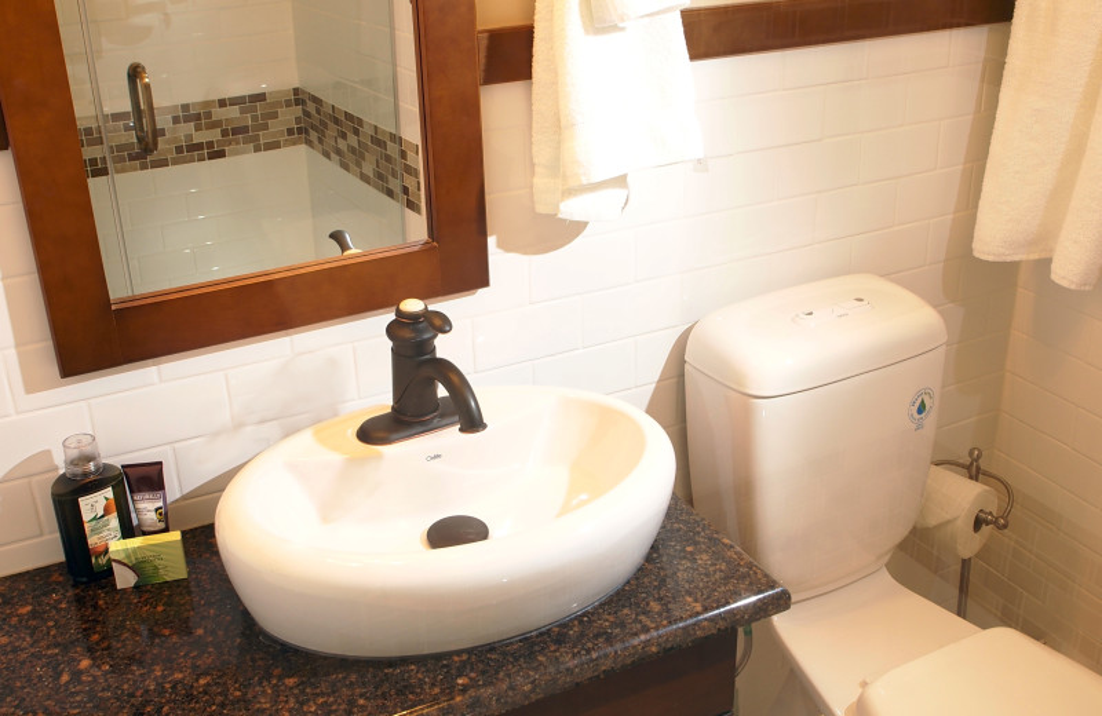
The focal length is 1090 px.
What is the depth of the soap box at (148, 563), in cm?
131.5
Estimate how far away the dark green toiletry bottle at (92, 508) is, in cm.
130.6
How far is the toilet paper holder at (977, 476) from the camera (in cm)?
203.4
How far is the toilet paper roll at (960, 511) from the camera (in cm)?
197.4
